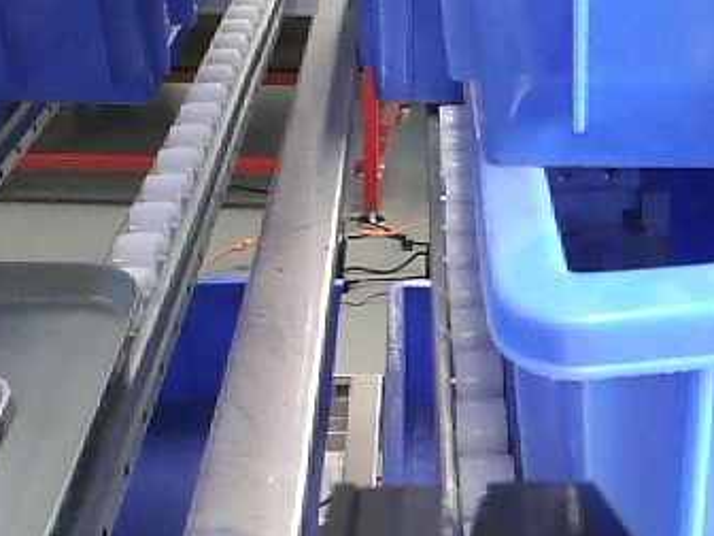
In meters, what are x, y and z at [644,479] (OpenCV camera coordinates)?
(0.070, 0.052, 0.250)

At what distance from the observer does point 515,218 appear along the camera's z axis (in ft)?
0.815

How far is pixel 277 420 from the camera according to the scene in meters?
0.397

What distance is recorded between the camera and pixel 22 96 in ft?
2.373

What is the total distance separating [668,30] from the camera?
0.257 meters

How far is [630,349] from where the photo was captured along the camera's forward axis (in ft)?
0.695

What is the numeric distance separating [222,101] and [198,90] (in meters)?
0.019

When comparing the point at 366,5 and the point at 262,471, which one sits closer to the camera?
the point at 262,471

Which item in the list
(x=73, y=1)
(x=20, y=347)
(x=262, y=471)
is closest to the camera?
(x=262, y=471)

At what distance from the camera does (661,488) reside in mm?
251

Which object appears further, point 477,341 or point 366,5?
point 366,5

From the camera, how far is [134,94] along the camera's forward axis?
2.325 ft

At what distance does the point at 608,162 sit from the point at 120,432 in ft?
0.841

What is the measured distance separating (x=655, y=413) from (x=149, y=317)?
32.9 cm

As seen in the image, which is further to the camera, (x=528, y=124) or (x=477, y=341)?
(x=477, y=341)

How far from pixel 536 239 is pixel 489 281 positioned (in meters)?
0.017

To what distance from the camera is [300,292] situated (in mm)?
478

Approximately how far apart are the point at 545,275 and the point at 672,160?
0.246 ft

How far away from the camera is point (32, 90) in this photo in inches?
28.28

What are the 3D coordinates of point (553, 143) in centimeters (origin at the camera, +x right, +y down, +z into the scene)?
(4.9, -3.1, 25.9)

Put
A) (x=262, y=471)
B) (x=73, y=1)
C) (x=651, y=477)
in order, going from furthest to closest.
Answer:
1. (x=73, y=1)
2. (x=262, y=471)
3. (x=651, y=477)

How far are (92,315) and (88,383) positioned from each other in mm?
56

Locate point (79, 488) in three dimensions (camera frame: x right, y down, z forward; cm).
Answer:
(-10.5, 8.4, 41.1)
